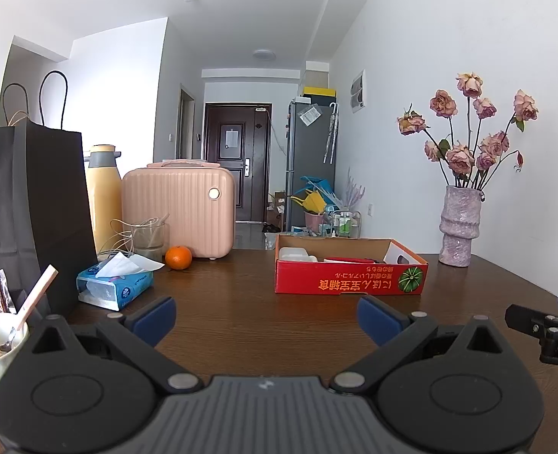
Along the viewing direction, how far away is the spot at (228,211)? I need it in centimetres. Digits only.
69.8
Say which is more distant from the camera: the spot at (173,113) or the spot at (235,73).
spot at (235,73)
Using depth, how far is the spot at (447,401) from the spot at (228,211)? I need it in centimetres. Digits only.
67.6
The spot at (173,113) is how far from the spot at (235,73)? I need it in centimetres. Digits only.
171.7
What's the z-distance of the spot at (421,128) from the camera? I need it in centimetres. Digits only.
61.5
Determine the distance from the spot at (486,304) to the spot at (421,128). I need it in centimetres. Digits only.
44.5
Check whether the distance from the camera to the spot at (486,304) exceeds 20 cm.
Yes.
Which has the larger distance to the camera, the spot at (318,75) or the spot at (447,401)?
spot at (318,75)
